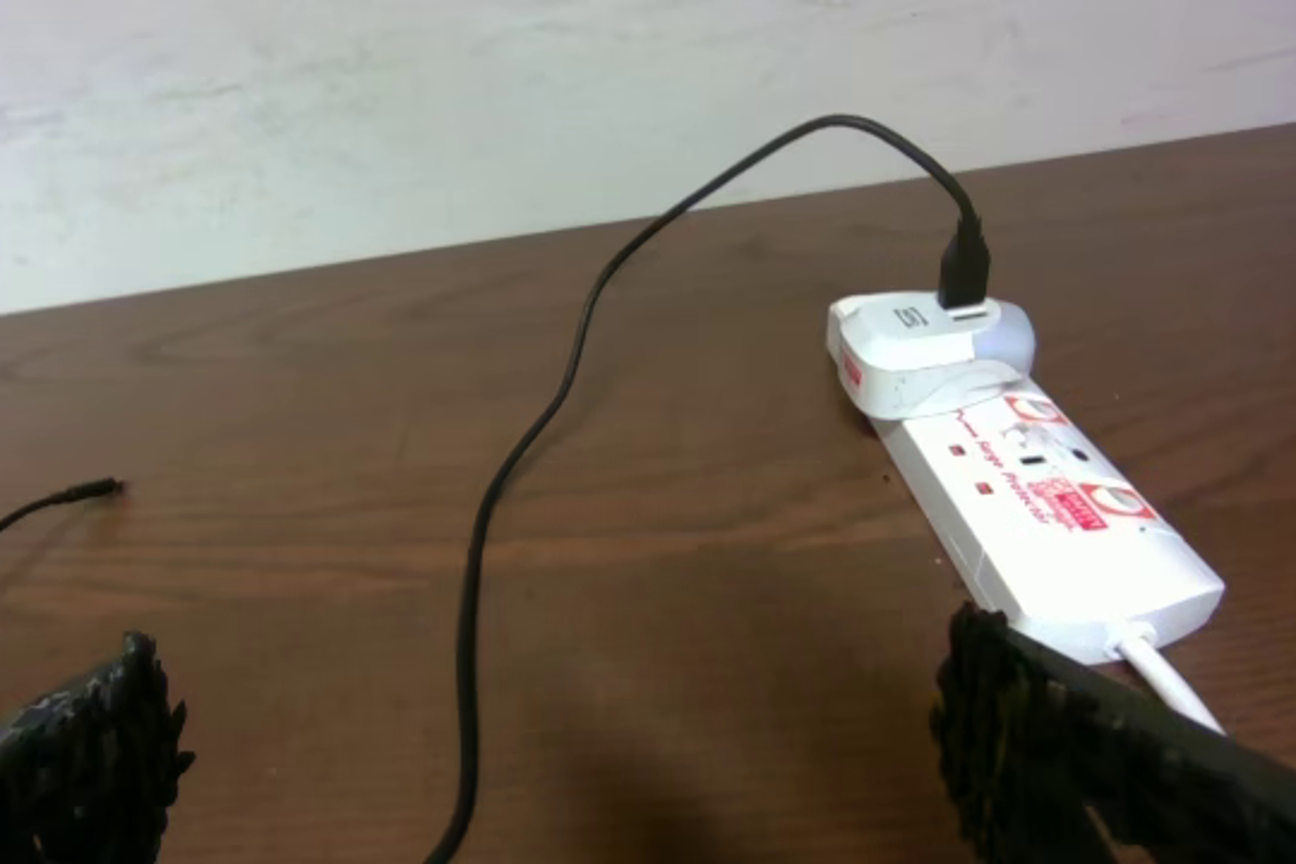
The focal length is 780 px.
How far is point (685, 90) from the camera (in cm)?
53.8
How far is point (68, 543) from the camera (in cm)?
38.1
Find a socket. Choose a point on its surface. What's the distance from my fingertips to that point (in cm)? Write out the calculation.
Where the fingertips would meet: at (535, 714), depth ≈ 9.5 cm
Socket: at (1047, 500), depth ≈ 26.6 cm
Ahead = object depth - fingertip depth = 26.6 - 9.5 = 17.1 cm
Right of the fingertips ≈ 17.6 cm
Down from the fingertips ≈ -1.0 cm
Distance = √(ahead² + right² + down²) = √(17.1² + 17.6² + (-1.0)²) = 24.6 cm
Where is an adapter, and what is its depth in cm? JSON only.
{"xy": [925, 342], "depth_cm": 30.3}
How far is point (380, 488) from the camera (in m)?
0.376
